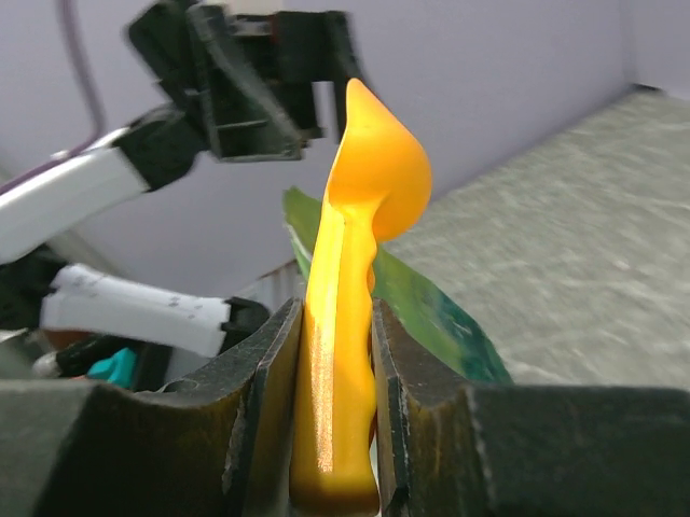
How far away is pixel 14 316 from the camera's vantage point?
1.439 ft

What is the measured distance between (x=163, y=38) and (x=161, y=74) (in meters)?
0.030

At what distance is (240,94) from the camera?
0.928 ft

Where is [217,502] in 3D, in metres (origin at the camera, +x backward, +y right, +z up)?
(-0.062, -0.020, -0.036)

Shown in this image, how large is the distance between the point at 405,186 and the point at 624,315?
16.15 inches

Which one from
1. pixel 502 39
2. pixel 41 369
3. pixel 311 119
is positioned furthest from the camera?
pixel 41 369

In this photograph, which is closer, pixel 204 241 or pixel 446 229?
pixel 446 229

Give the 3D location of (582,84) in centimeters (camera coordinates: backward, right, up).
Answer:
(-77.4, 42.3, 31.8)

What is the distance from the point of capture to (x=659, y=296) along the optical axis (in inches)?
18.24

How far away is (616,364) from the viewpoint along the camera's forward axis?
43.3 centimetres

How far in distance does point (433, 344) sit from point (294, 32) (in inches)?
10.34

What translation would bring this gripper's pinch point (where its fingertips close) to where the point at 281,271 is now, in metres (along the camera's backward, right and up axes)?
(-0.709, -0.139, -0.013)

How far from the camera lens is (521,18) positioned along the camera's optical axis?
69.1 centimetres

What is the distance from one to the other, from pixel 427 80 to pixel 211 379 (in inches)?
28.73

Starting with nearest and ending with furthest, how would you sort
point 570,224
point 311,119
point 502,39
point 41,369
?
1. point 311,119
2. point 570,224
3. point 502,39
4. point 41,369

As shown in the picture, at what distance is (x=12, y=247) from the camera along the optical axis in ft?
1.347

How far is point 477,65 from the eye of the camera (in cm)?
71.7

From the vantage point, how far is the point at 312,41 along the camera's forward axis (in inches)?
12.77

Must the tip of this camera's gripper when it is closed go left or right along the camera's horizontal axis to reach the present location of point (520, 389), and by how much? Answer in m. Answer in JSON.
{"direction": "right", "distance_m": 0.019}

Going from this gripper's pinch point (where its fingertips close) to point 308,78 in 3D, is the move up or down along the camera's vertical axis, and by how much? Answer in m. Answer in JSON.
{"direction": "up", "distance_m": 0.158}

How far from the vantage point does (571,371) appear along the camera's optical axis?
44.9 cm

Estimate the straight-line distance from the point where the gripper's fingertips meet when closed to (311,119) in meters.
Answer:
0.247

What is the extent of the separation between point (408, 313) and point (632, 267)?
1.086 ft

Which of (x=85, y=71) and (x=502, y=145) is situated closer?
(x=85, y=71)

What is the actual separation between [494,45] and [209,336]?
25.25 inches

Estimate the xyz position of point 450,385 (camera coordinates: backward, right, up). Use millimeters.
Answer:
(-75, 17, -23)

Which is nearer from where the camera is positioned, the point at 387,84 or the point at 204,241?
the point at 387,84
